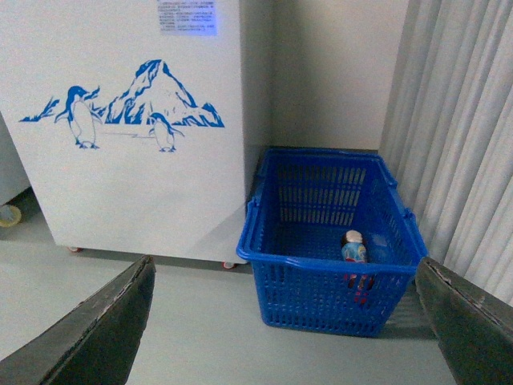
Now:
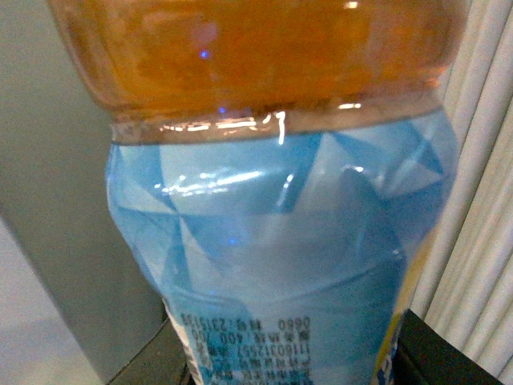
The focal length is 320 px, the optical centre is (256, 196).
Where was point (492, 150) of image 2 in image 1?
out of view
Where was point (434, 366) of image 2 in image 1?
on the gripper
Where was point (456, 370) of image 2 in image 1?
on the gripper
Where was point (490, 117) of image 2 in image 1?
out of view
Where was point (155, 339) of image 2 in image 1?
on the gripper
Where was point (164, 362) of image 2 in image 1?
on the gripper
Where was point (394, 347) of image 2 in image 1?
on the gripper
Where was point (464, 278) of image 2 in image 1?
out of view
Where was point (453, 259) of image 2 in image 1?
out of view
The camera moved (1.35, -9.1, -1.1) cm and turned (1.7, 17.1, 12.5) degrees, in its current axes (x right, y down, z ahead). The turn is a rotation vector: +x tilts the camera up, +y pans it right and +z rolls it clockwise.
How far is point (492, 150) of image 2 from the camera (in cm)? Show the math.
Same point in image 1: out of view, so can't triangulate
Depth ≈ 34.3 cm
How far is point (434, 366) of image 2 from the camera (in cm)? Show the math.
Same point in image 1: it moves with the camera, so can't triangulate
Depth ≈ 6.2 cm
